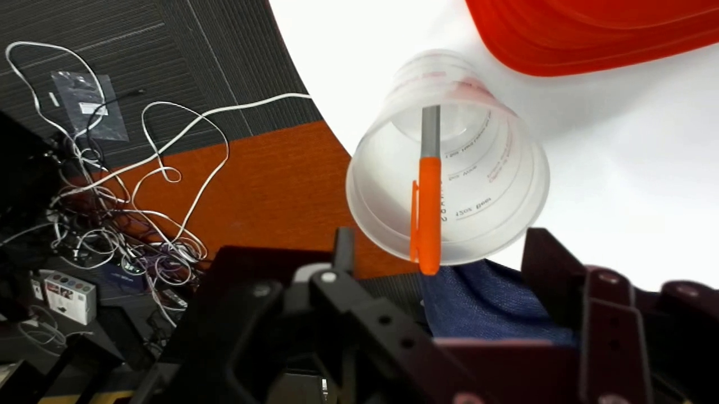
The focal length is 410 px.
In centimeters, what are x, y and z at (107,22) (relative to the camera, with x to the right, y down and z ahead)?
(-58.9, -41.8, 95.2)

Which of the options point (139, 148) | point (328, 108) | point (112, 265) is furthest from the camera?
point (112, 265)

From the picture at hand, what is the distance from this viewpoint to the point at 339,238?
148 millimetres

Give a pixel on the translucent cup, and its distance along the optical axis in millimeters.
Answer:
(475, 152), 259 millimeters

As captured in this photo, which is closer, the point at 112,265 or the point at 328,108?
the point at 328,108

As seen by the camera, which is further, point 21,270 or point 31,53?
point 21,270

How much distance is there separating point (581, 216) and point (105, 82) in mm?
1130

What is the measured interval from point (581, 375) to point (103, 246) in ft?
5.10

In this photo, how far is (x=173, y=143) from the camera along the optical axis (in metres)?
1.11

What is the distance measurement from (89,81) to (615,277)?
4.083 ft

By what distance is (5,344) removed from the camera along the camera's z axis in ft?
5.96

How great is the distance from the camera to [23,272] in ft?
4.84

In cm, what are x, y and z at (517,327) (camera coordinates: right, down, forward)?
(18.1, 14.7, 48.4)

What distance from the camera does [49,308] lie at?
5.248ft

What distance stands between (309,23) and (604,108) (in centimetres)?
20.9

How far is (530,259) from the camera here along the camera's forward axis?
6.18 inches

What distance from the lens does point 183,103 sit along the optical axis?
3.426 feet

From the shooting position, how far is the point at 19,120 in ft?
3.71
